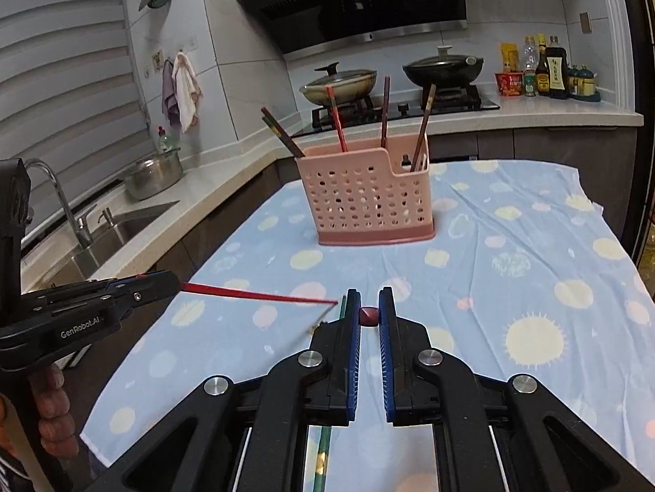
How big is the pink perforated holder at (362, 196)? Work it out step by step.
True size: about 17.9 cm
Edges: (307, 198), (429, 186)
Size in pixels = sqrt((429 - 307)^2 + (198 - 186)^2) = 123 px
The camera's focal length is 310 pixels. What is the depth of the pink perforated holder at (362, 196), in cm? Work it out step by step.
Depth = focal length * true size / size in pixels = 310 * 17.9 / 123 = 45.1 cm
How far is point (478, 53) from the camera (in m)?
1.210
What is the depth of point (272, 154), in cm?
98.9
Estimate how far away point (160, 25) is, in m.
0.798
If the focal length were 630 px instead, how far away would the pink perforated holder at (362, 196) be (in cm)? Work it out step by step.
Depth = focal length * true size / size in pixels = 630 * 17.9 / 123 = 91.7 cm
